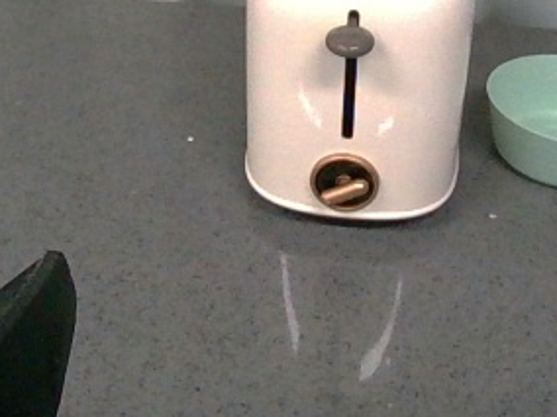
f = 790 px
farther of the spot at pixel column 195, row 255 and the spot at pixel column 42, row 22 = spot at pixel column 42, row 22
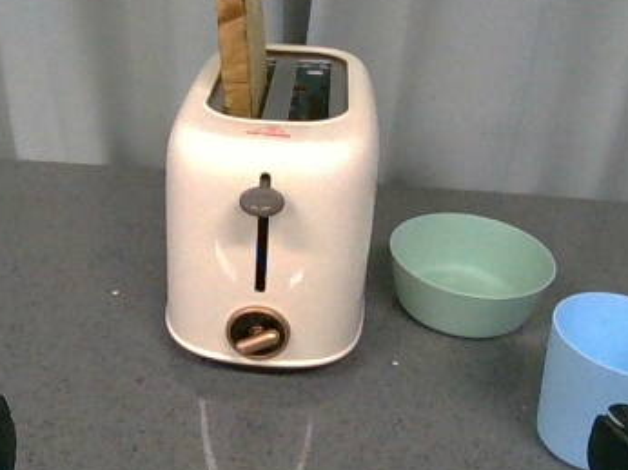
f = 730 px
farther of the spot at pixel column 29, row 124 and the spot at pixel column 305, row 124 = spot at pixel column 29, row 124
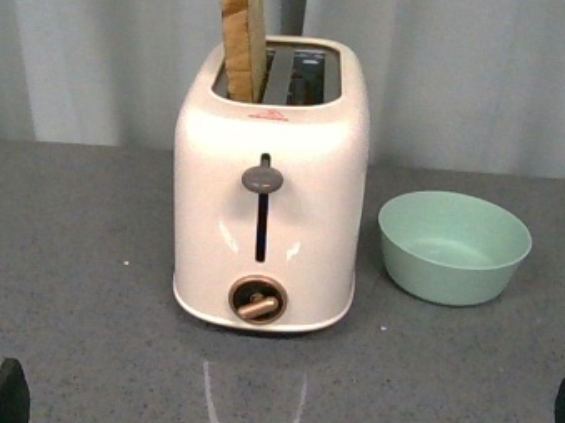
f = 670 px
farther of the spot at pixel column 425, row 55 and the spot at pixel column 264, row 62 = spot at pixel column 425, row 55
